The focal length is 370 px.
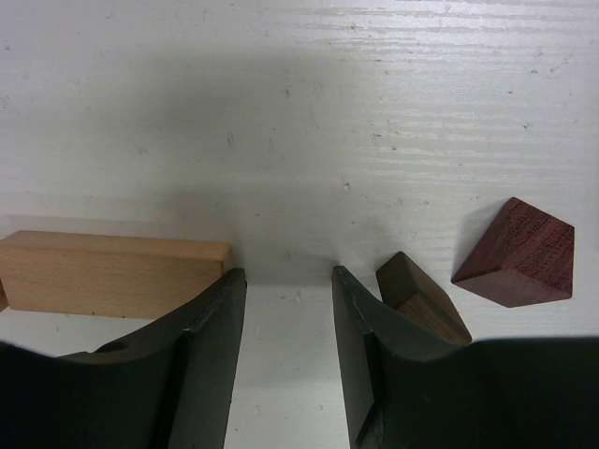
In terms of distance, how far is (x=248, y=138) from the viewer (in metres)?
0.132

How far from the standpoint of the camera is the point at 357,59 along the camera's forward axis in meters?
0.120

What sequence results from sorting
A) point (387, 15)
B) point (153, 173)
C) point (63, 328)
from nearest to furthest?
point (387, 15) → point (153, 173) → point (63, 328)

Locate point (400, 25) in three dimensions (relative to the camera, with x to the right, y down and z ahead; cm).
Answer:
(3.1, -6.4, 11.6)

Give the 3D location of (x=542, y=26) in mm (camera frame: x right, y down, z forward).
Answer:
(75, -63, 115)

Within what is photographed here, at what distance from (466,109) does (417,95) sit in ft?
0.058

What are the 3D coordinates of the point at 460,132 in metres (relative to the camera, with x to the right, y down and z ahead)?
(0.055, -0.033, 0.128)

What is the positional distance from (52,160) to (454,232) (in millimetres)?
155

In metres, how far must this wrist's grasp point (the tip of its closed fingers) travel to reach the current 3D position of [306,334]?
0.033

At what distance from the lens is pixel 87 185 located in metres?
0.141

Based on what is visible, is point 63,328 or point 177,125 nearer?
point 177,125

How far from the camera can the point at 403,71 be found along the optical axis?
12.1 centimetres

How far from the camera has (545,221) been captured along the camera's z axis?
0.445 feet

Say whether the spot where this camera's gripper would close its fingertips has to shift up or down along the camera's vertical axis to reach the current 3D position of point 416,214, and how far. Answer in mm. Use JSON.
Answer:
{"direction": "up", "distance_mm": 24}

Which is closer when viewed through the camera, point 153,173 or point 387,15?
point 387,15

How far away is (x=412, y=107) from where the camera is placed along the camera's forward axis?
12.5cm

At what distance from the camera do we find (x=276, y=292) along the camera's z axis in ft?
0.512

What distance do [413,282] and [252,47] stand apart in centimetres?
9.5

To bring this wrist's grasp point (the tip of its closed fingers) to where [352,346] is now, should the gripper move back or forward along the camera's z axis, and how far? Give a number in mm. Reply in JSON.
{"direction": "back", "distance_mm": 62}

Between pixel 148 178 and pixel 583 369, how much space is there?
0.138 m

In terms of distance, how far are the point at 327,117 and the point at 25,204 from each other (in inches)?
4.83

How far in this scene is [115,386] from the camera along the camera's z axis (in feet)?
0.157

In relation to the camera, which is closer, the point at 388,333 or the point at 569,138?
the point at 388,333

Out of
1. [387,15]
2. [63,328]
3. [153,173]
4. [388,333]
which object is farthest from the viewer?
[63,328]

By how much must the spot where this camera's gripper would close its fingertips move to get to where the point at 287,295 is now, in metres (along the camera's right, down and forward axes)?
(-0.001, 0.009, 0.007)

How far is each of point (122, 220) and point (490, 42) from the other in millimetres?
146

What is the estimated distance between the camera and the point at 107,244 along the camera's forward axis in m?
0.142
